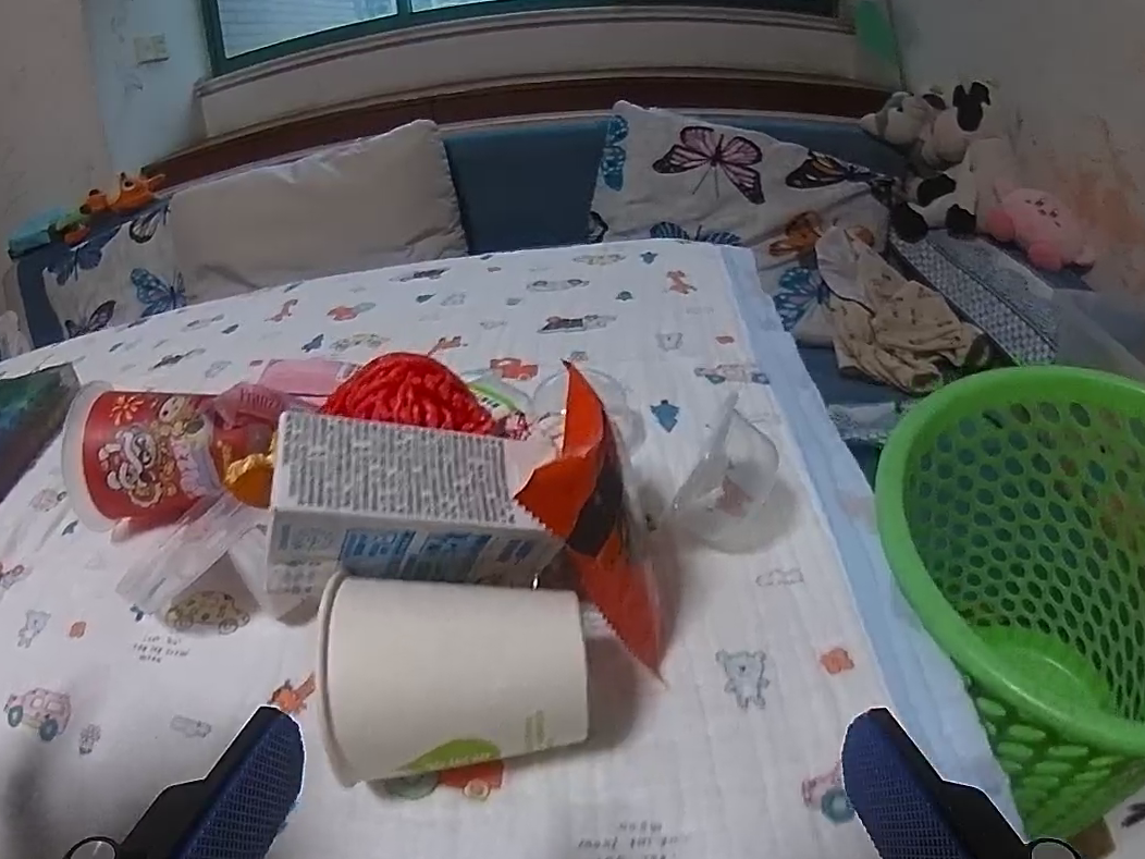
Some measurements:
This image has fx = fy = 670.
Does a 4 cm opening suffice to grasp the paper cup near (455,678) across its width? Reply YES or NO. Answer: NO
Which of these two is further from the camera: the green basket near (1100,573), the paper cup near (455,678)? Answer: the green basket
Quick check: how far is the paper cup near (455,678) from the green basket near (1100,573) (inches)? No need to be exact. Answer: 18 in
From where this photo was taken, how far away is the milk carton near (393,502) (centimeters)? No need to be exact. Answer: 21 cm
